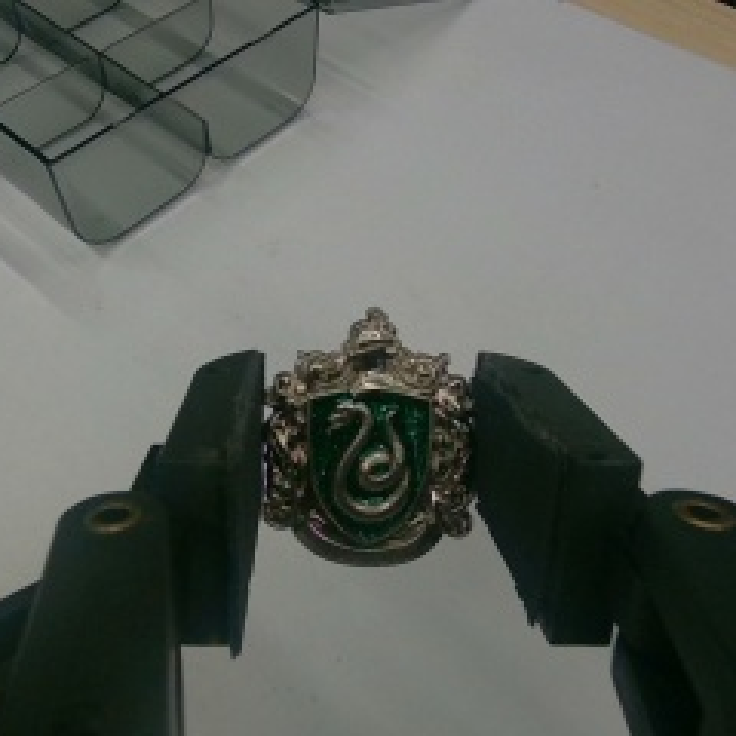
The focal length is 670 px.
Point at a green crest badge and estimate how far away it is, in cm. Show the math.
Position in the image: (369, 421)
Opposite edges: (268, 435), (467, 435)
Apparent size = 467 − 268 = 199 px
Real size ≈ 2.7 cm
Depth = focal length × real size ÷ apparent size = 670 × 2.7 ÷ 199 = 9.1 cm
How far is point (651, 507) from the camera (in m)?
0.070
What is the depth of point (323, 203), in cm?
25.0
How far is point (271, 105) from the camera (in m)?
0.257
